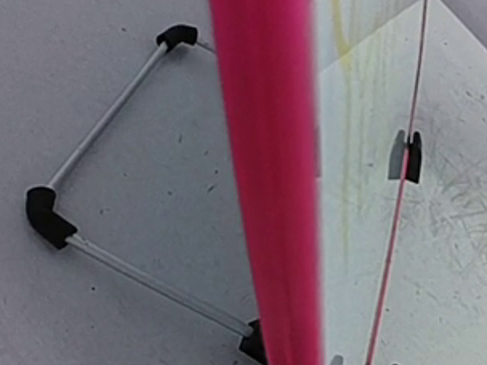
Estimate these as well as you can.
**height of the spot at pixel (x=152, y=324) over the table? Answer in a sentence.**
Relative to the table, the height of the spot at pixel (x=152, y=324) is 0.000 m.

